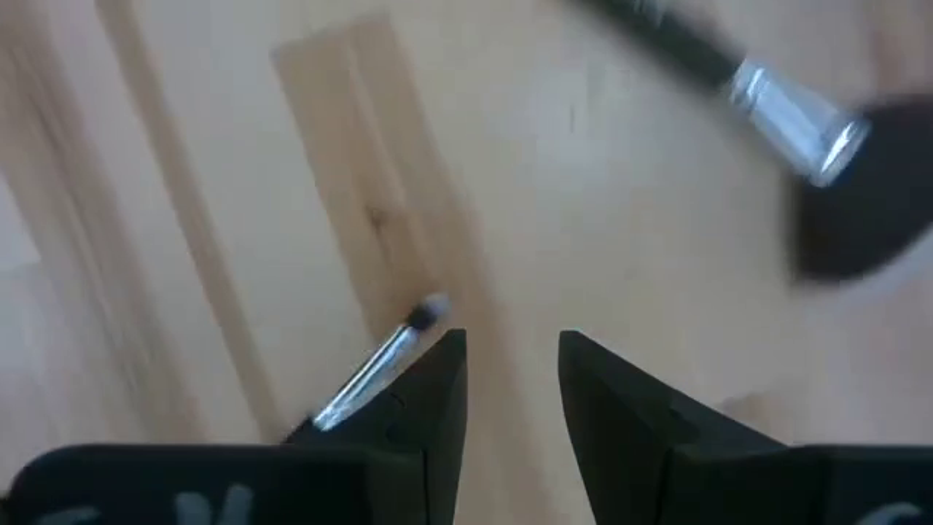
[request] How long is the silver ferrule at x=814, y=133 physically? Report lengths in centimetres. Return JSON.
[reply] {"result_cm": 4.6}
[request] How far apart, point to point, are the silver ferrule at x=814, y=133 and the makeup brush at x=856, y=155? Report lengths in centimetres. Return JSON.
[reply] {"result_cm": 1.6}
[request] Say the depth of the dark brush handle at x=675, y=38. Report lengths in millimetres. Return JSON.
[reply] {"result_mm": 141}
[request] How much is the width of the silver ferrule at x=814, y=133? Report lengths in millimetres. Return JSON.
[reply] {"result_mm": 21}
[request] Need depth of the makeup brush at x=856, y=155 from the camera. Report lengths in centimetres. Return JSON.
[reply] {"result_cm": 14.8}
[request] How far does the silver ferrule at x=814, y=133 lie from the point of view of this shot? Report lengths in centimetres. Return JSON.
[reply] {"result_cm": 14.7}
